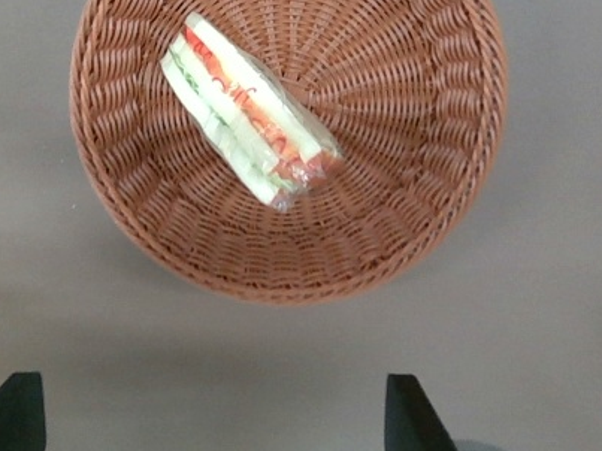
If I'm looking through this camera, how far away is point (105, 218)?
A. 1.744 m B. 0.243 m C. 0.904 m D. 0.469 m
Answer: D.
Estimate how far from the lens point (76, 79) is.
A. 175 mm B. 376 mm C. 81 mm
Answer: B.
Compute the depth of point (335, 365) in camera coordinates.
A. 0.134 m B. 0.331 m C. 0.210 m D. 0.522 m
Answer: D.
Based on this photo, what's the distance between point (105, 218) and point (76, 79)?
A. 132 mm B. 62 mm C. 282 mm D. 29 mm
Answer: A.
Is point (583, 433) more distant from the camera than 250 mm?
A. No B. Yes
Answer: B.
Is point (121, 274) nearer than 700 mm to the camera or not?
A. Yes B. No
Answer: A.
